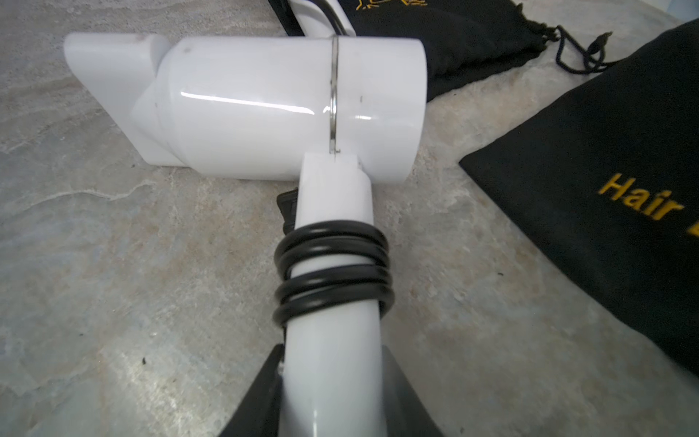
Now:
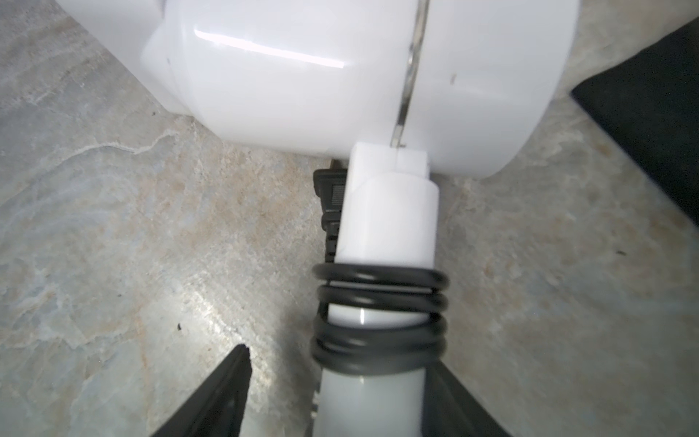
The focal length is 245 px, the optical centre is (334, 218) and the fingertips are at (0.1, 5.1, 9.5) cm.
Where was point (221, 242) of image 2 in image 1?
[191, 278]
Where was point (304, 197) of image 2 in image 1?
[268, 237]
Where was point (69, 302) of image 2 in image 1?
[20, 345]
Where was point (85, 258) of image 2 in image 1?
[45, 299]
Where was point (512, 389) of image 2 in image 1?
[436, 387]
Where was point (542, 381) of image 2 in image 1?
[457, 377]
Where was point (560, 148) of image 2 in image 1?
[455, 200]
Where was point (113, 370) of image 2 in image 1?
[65, 414]
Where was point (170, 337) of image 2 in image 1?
[133, 372]
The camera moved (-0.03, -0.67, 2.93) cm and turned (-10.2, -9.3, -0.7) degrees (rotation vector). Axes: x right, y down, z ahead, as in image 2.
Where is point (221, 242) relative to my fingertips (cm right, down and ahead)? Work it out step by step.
Match in image 1: (191, 278)
Lens distortion: small
Without the rotation = (191, 278) rotated by (10.2, 9.3, 0.7) degrees = (243, 229)
Disparity in x = 243 - 221 = 22 px
Pixels from centre = 243 - 334 = -91 px
Depth = (focal length · move right - pixels from centre · move ahead) / disparity = (245 · (-0.03) - (-91) · 2.93) / 22 = (-7.35 - (-266.63)) / 22 = 259.28 / 22 = 11.8 cm
Right of the camera = (x - centre x) · depth / focal length = (221 - 334) · 11.8 / 245 = -5.4 cm
Down from the camera = (y - centre y) · depth / focal length = (242 - 218) · 11.8 / 245 = 1.2 cm
From the fingertips = (right, down, depth) - fingertips = (-5.4, 1.2, 11.8) - (0.1, 5.1, 9.5) = (-5.5, -3.9, 2.3) cm
Would closing now pinch that exact spot? no
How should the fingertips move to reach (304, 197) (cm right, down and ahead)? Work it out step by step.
Match in image 1: (268, 237)
Lens distortion: small
Without the rotation = (268, 237) rotated by (10.2, 9.3, 0.7) degrees = (309, 193)
Disparity in x = 309 - 304 = 5 px, too small to triangulate
Depth by eye ≈ 12.4 cm
Right of the camera = (x - centre x) · depth / focal length = (304 - 334) · 12.4 / 245 = -1.5 cm
Down from the camera = (y - centre y) · depth / focal length = (197 - 218) · 12.4 / 245 = -1.1 cm
From the fingertips = (right, down, depth) - fingertips = (-1.5, -1.1, 12.4) - (0.1, 5.1, 9.5) = (-1.6, -6.2, 2.9) cm
Would closing now pinch that exact spot? no
